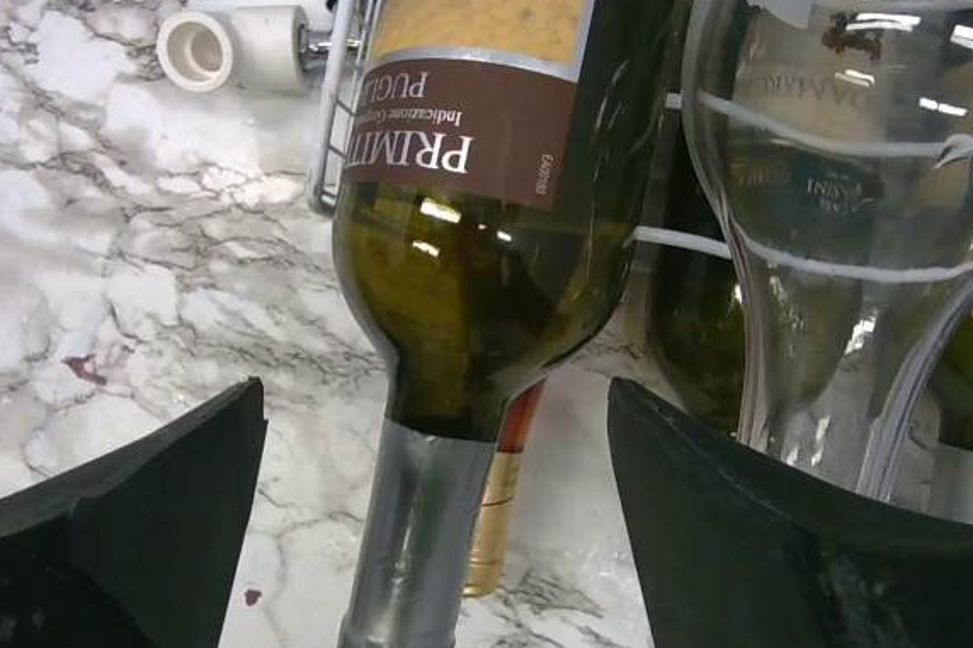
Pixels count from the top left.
Q: For the white fitting at <244, 48>, is its width over 20 mm?
A. No
B. Yes
A: B
Q: Give me a length estimate for the white fitting at <244, 48>.
A. 21 mm
B. 61 mm
C. 36 mm
A: B
Q: How far away does the green wine bottle at <500, 142> sit from the point where this was shot?
A. 131 mm
B. 88 mm
A: A
